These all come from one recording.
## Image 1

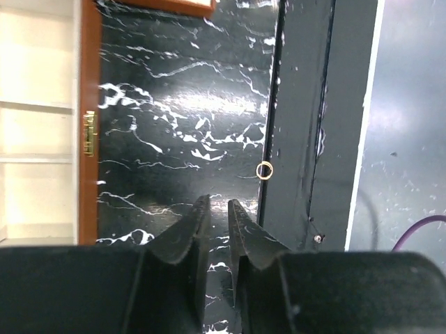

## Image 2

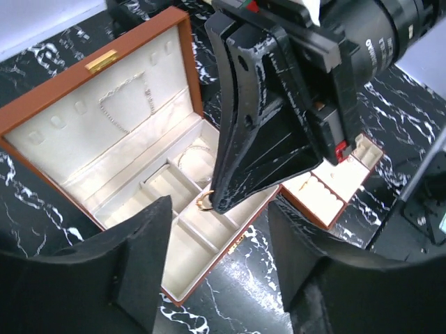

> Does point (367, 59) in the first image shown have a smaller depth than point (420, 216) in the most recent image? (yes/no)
Yes
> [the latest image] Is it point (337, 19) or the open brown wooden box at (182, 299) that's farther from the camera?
open brown wooden box at (182, 299)
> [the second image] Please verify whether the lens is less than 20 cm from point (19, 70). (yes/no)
No
